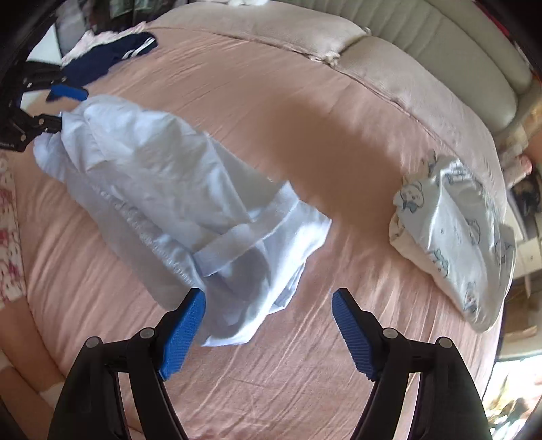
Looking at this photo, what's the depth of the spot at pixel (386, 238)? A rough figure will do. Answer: 0.21 m
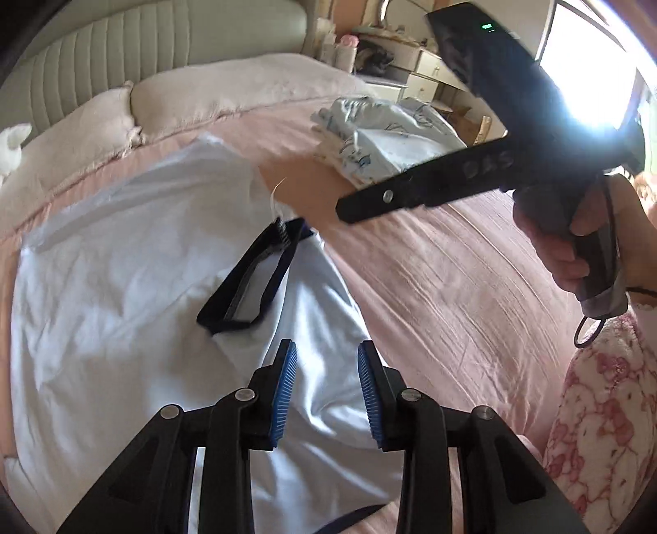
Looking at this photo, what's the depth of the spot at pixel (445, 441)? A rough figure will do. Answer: 0.05 m
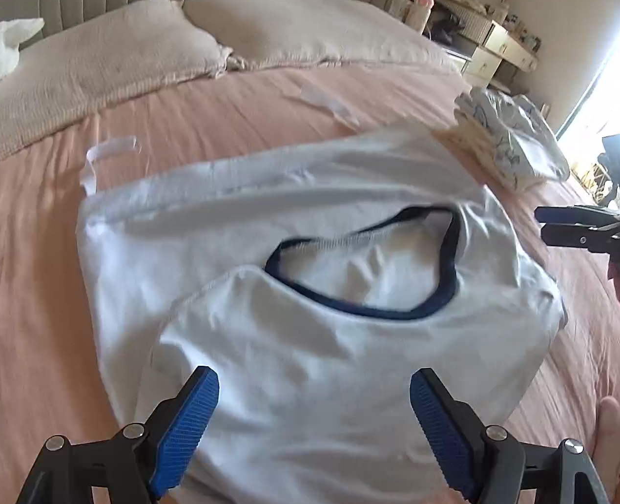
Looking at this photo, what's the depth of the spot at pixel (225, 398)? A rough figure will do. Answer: 0.15 m
